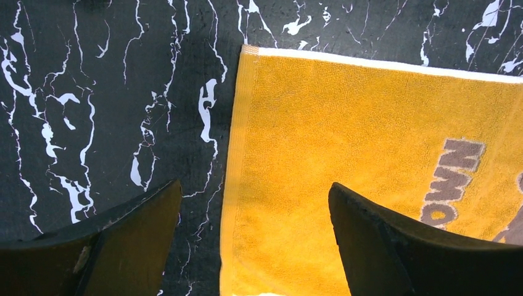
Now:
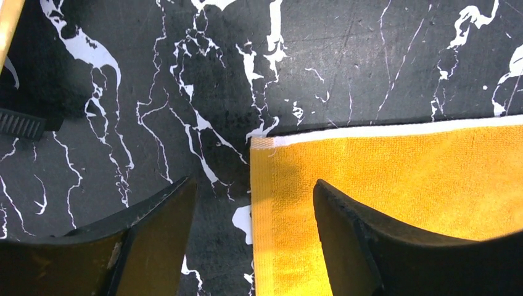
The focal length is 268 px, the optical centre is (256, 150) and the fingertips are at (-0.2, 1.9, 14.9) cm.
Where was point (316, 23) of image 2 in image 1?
out of view
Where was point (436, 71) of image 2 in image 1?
[432, 7]
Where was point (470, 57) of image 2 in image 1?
[457, 2]
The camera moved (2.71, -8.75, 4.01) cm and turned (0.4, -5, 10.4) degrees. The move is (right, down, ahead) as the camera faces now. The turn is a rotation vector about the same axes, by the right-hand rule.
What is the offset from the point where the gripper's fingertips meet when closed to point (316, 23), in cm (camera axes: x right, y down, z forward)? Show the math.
Same point in image 1: out of view, so can't triangulate
Estimated depth ≈ 14.3 cm
Right of the camera = (x - centre x) · depth / focal length = (316 - 256) · 14.3 / 268 = 3.2 cm
Down from the camera = (y - centre y) · depth / focal length = (23 - 150) · 14.3 / 268 = -6.8 cm
From the fingertips = (right, down, depth) - fingertips = (3.2, -6.8, 14.3) - (-0.2, 1.9, 14.9) = (3.4, -8.7, -0.6) cm
Between the fingers? no
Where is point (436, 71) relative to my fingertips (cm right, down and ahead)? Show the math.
Same point in image 1: (432, 7)
Lens distortion: small
Without the rotation = (432, 7) rotated by (-0.4, 5, -10.4) degrees = (436, -32)
Parallax in y = -32 - 71 = -103 px
Pixels from centre = -32 - 150 = -182 px
Depth = (focal length · move down - pixels from centre · move ahead) / parallax = (268 · (-8.75) - (-182) · 4.01) / (-103) = (-2345 - (-729.82)) / (-103) = -1615.18 / (-103) = 15.7 cm
Right of the camera ≈ 10.8 cm
Down from the camera ≈ -4.7 cm
From the fingertips = (right, down, depth) - fingertips = (10.8, -4.7, 15.7) - (-0.2, 1.9, 14.9) = (11.0, -6.6, 0.8) cm
Between the fingers? no
